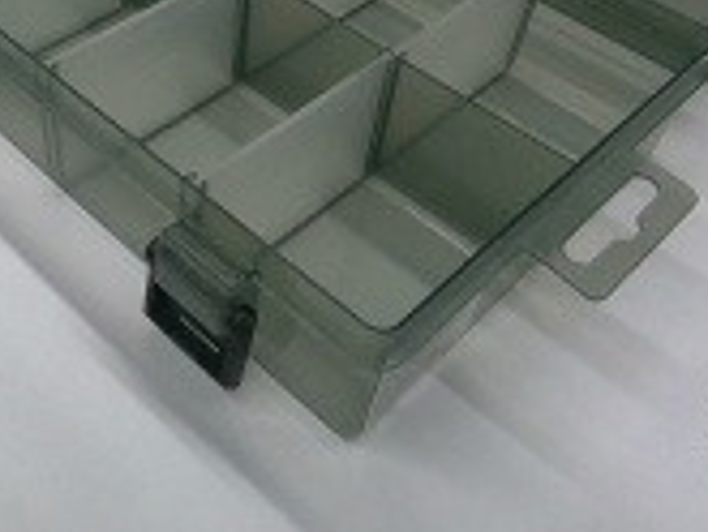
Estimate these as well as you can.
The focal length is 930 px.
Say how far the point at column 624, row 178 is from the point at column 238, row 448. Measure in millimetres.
99mm
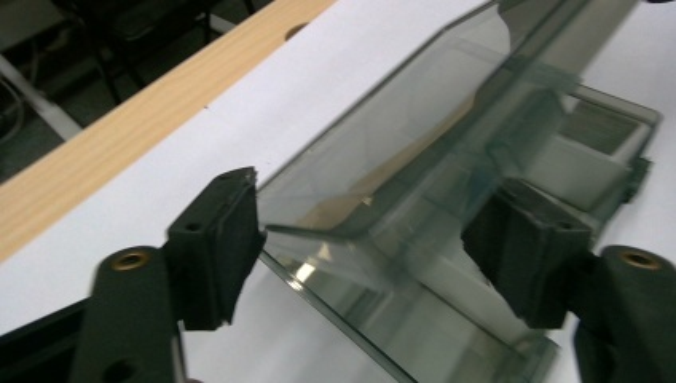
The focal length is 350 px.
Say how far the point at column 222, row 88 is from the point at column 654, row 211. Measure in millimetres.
339mm
